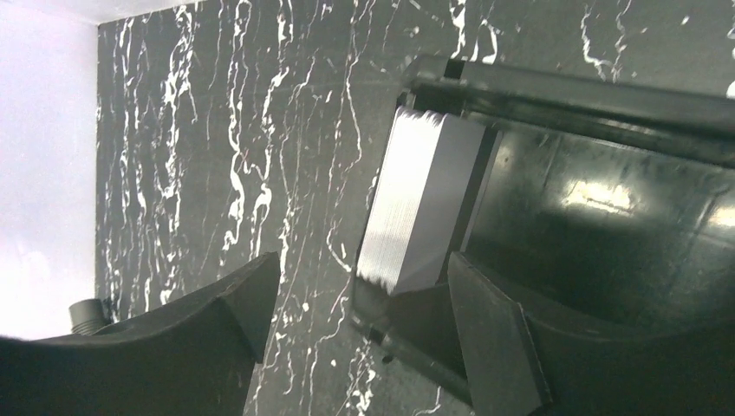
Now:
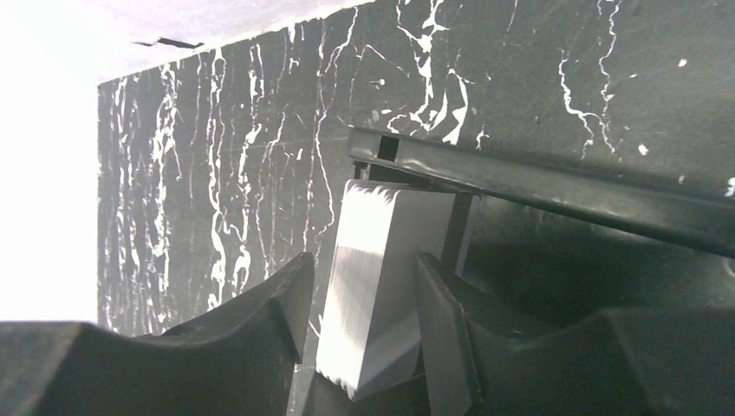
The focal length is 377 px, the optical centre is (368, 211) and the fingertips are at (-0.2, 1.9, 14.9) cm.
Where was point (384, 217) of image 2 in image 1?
[431, 140]
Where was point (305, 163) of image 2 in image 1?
[334, 105]
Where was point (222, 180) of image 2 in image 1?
[243, 122]
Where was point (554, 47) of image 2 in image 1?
[579, 3]
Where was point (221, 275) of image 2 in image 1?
[239, 212]
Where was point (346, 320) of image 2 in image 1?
[388, 234]
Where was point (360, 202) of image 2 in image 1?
[408, 127]
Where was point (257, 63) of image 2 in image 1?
[287, 8]
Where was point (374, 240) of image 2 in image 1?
[418, 164]
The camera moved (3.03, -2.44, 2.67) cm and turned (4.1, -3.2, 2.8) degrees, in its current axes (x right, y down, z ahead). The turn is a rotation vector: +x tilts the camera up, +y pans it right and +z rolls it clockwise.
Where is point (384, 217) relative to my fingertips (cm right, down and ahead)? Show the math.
Match in image 1: (431, 140)
Lens distortion: small
Without the rotation = (431, 140) rotated by (-4.1, 3.2, -2.8) degrees = (449, 164)
Disparity in x = 449 − 384 = 65 px
Pixels from centre = 449 − 368 = 81 px
Depth = (focal length × move right − pixels from centre × move ahead) / disparity = (377 × 3.03 − 81 × 2.67) / 65 = (1142.31 − 216.27) / 65 = 926.04 / 65 = 14.2 cm
Right of the camera = (x − centre x) × depth / focal length = (384 − 368) × 14.2 / 377 = 0.6 cm
Down from the camera = (y − centre y) × depth / focal length = (217 − 211) × 14.2 / 377 = 0.2 cm
Offset = (right, down, depth) − fingertips = (0.6, 0.2, 14.2) − (-0.2, 1.9, 14.9) = (0.8, -1.7, -0.7) cm
If I closed now, would that point be between the fingertips? maybe
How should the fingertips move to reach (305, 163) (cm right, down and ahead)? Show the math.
Match in image 1: (334, 105)
Lens distortion: small
Without the rotation = (334, 105) rotated by (-4.1, 3.2, -2.8) degrees = (351, 135)
Disparity in x = 351 − 305 = 46 px
Pixels from centre = 351 − 368 = -17 px
Depth = (focal length × move right − pixels from centre × move ahead) / disparity = (377 × 3.03 − (-17) × 2.67) / 46 = (1142.31 − (-45.39)) / 46 = 1187.7 / 46 = 25.8 cm
Right of the camera = (x − centre x) × depth / focal length = (305 − 368) × 25.8 / 377 = -4.3 cm
Down from the camera = (y − centre y) × depth / focal length = (163 − 211) × 25.8 / 377 = -3.3 cm
Offset = (right, down, depth) − fingertips = (-4.3, -3.3, 25.8) − (-0.2, 1.9, 14.9) = (-4.1, -5.2, 10.9) cm
If I closed now, would that point be between the fingertips? no
